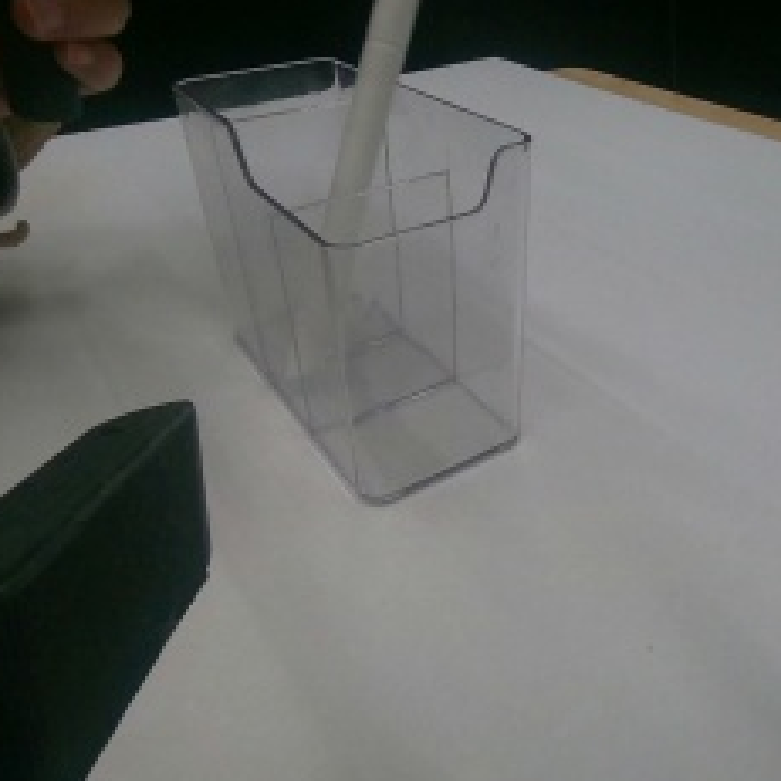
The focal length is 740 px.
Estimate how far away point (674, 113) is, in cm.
55.8
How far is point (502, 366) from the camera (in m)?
0.223
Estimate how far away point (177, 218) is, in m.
0.415
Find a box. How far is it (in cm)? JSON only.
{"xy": [387, 268], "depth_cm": 18.1}
